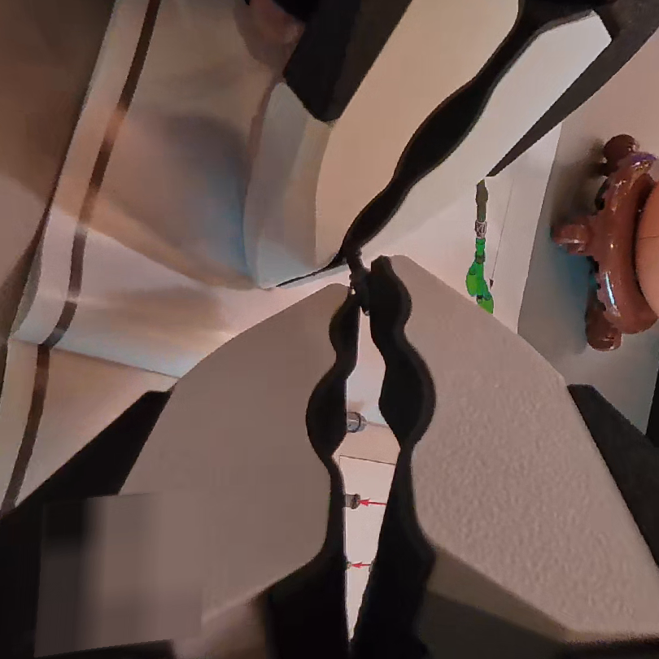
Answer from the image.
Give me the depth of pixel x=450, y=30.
About 11.0 centimetres from the camera.

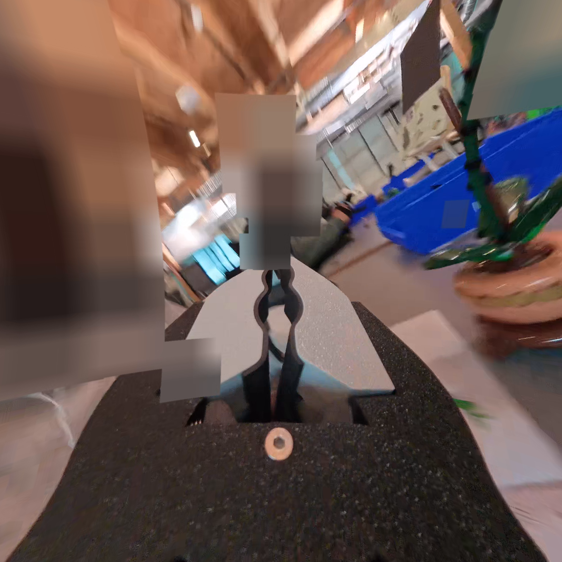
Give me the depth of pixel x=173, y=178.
About 435.8 centimetres from the camera.

